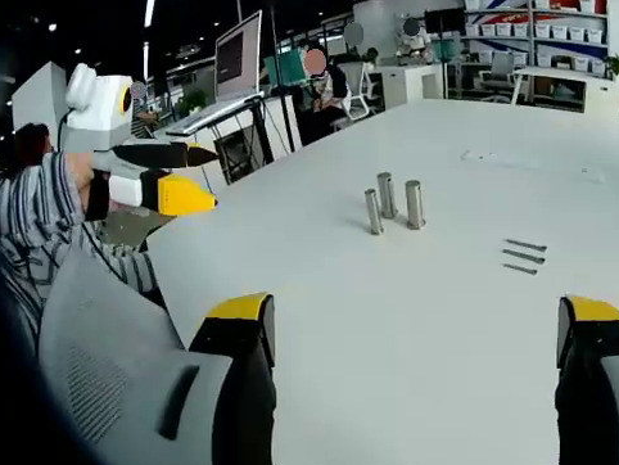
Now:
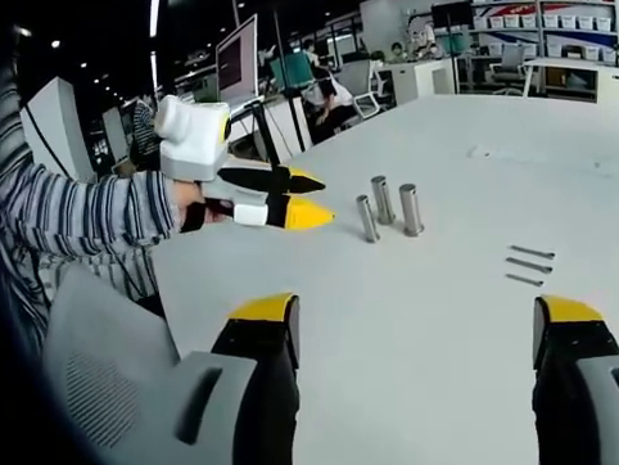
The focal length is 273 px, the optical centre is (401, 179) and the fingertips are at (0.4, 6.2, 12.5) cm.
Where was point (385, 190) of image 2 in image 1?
[390, 186]
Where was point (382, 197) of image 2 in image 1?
[386, 192]
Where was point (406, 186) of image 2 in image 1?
[411, 182]
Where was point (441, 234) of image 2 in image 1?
[441, 228]
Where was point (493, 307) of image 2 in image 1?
[493, 293]
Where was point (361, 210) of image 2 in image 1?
[369, 203]
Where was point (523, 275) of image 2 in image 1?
[517, 264]
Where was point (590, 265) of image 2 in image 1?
[582, 259]
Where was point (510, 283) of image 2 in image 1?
[506, 272]
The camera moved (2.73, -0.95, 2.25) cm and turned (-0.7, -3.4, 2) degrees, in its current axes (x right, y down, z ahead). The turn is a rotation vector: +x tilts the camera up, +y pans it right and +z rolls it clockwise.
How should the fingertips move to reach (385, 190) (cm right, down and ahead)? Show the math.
In image 1: (390, 186)
Lens distortion: small
Without the rotation = (390, 186) rotated by (0.7, 3.4, -2) degrees = (406, 183)
Disparity in x = 406 − 385 = 21 px
Pixels from centre = 406 − 401 = 5 px
Depth = (focal length × move right − pixels from centre × move ahead) / disparity = (273 × 2.73 − 5 × 2.25) / 21 = (745.29 − 11.25) / 21 = 734.04 / 21 = 35.0 cm
Right of the camera = (x − centre x) × depth / focal length = (385 − 401) × 35.0 / 273 = -2.1 cm
Down from the camera = (y − centre y) × depth / focal length = (190 − 179) × 35.0 / 273 = 1.4 cm
Offset = (right, down, depth) − fingertips = (-2.1, 1.4, 35.0) − (0.4, 6.2, 12.5) = (-2.5, -4.8, 22.5) cm
Between the fingers? no
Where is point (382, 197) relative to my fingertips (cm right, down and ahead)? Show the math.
In image 1: (386, 192)
Lens distortion: small
Without the rotation = (386, 192) rotated by (0.7, 3.4, -2) degrees = (403, 189)
Disparity in x = 403 − 382 = 21 px
Pixels from centre = 403 − 401 = 2 px
Depth = (focal length × move right − pixels from centre × move ahead) / disparity = (273 × 2.73 − 2 × 2.25) / 21 = (745.29 − 4.5) / 21 = 740.79 / 21 = 35.3 cm
Right of the camera ≈ -2.6 cm
Down from the camera ≈ 2.3 cm
Offset = (right, down, depth) − fingertips = (-2.6, 2.3, 35.3) − (0.4, 6.2, 12.5) = (-3.0, -3.9, 22.8) cm
Between the fingers? no
